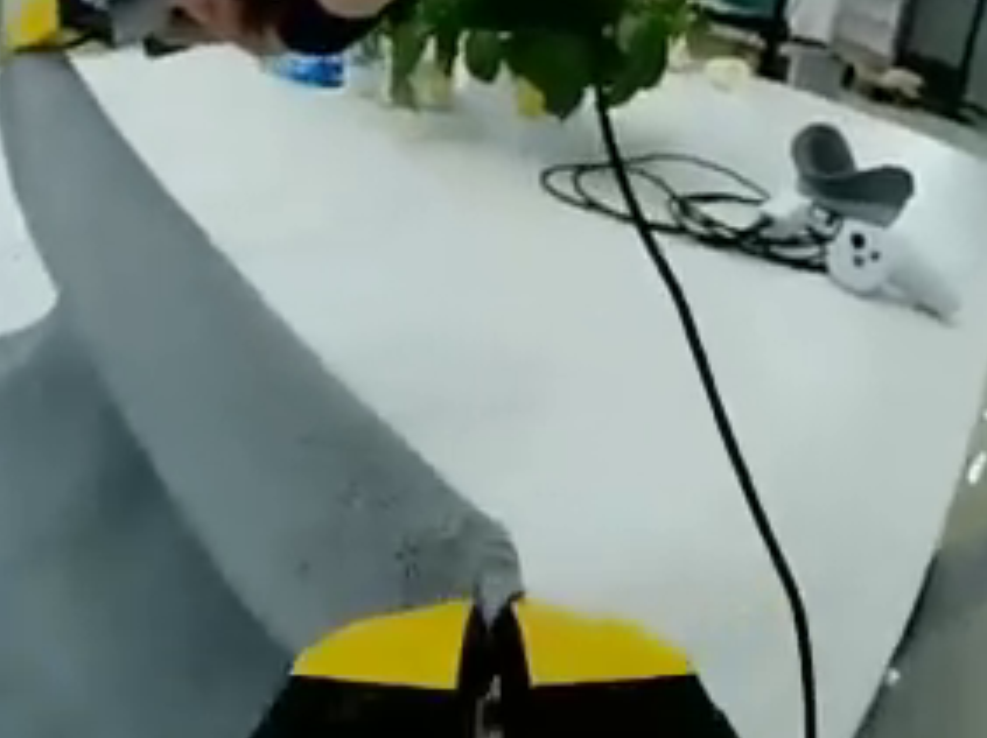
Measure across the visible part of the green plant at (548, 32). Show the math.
Real size ≈ 33.7 cm
Edge pixels: (390, 57), (694, 10)
Apparent size = √((694 − 390)² + (57 − 10)²) = 308 px
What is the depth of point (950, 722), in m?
0.221
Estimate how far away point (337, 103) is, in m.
0.899
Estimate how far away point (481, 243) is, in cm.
59.4
